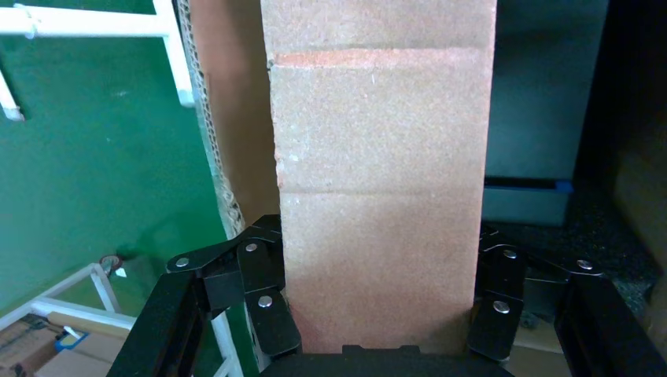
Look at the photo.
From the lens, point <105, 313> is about 1.1 m away.
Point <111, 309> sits 1.3 m from the camera.
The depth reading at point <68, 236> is 1.4 m.
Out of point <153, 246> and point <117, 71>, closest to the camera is point <117, 71>.
